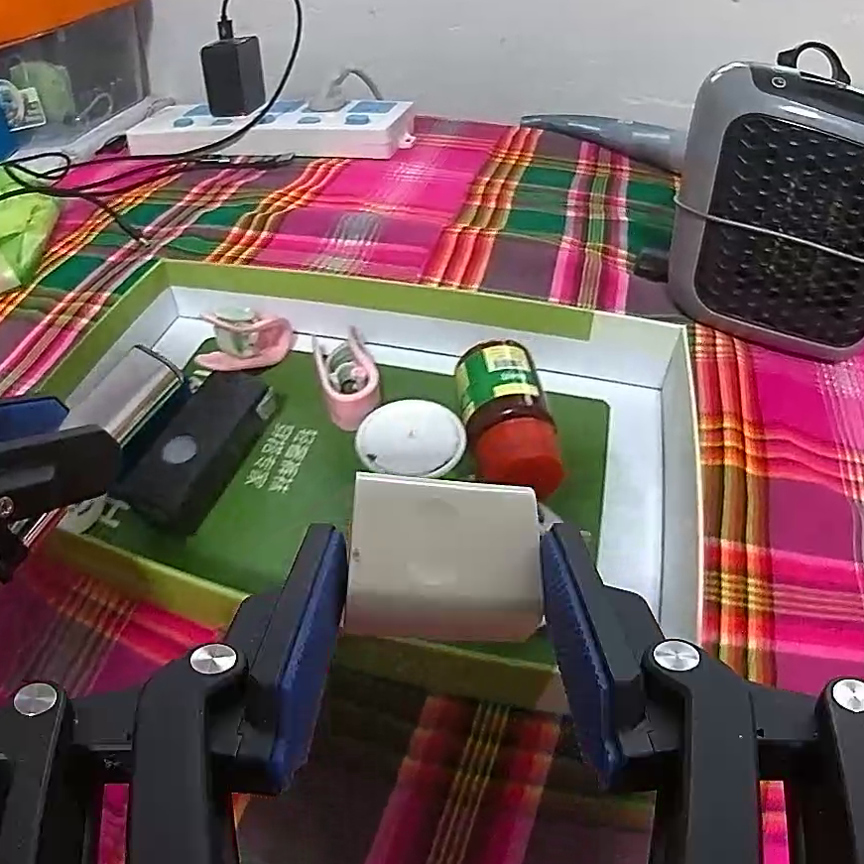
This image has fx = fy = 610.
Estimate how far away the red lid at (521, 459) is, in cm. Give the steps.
Real size: about 2.7 cm
Edges: (476, 468), (560, 453)
Apparent size = sqrt((560 - 476)^2 + (468 - 453)^2) = 85 px
Depth = focal length * real size / apparent size = 610 * 2.7 / 85 = 19.4 cm
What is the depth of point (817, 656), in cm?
15.8
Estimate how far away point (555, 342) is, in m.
0.245
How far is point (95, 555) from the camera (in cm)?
16.2
